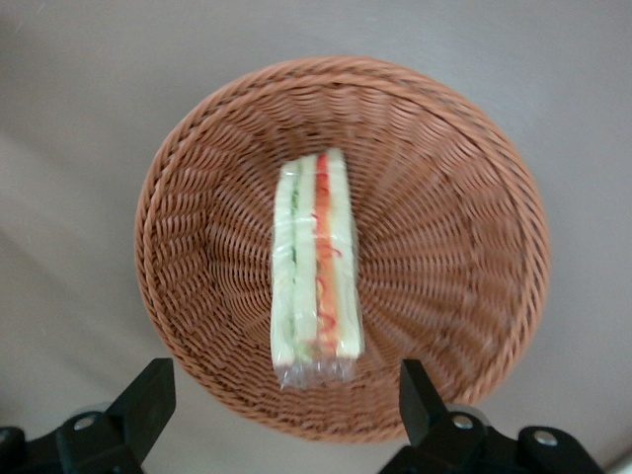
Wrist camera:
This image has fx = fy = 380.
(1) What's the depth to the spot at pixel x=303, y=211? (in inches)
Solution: 9.7 in
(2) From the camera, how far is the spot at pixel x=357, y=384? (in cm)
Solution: 33.7 cm
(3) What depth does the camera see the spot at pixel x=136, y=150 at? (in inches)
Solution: 12.7 in
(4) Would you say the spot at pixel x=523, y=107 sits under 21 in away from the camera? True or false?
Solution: True
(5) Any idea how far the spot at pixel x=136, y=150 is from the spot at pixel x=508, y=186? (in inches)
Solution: 11.3 in
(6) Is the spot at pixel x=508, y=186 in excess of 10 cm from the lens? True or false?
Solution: True
